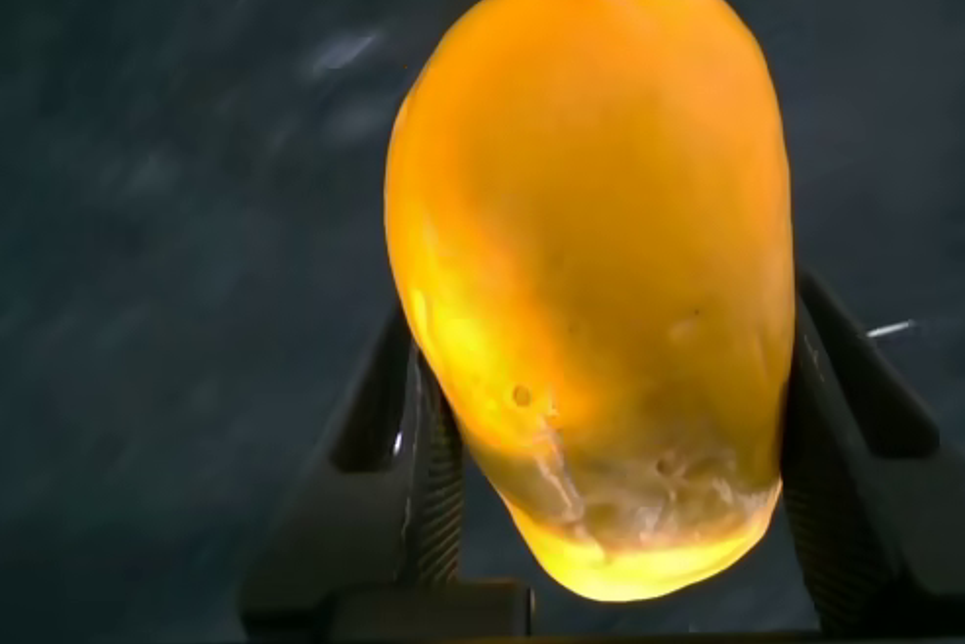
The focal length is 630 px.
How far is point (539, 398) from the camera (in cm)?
7.6
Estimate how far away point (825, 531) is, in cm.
8.0
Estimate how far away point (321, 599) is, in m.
0.062
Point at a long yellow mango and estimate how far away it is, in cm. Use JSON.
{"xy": [594, 255], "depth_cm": 6.8}
